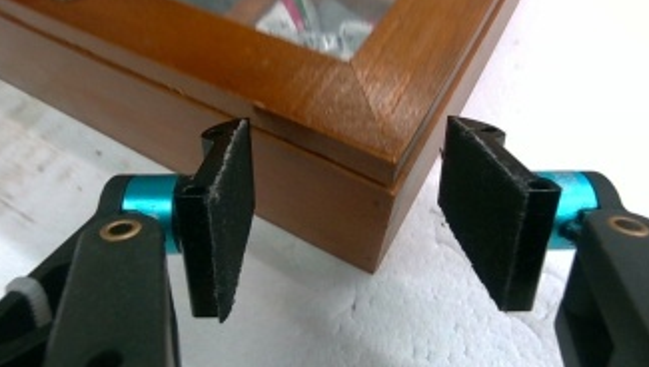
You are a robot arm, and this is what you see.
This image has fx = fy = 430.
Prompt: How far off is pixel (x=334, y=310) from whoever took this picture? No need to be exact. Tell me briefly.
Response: In this image, the depth of pixel (x=334, y=310) is roughly 13 cm.

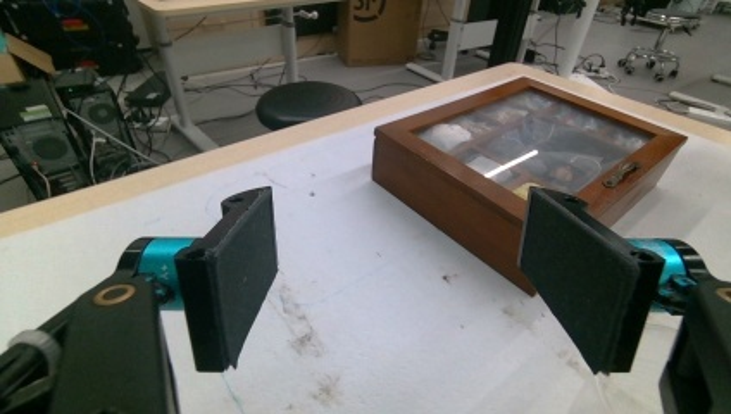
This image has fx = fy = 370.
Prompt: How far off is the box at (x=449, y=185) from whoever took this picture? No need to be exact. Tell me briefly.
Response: In this image, the depth of the box at (x=449, y=185) is roughly 31 cm.

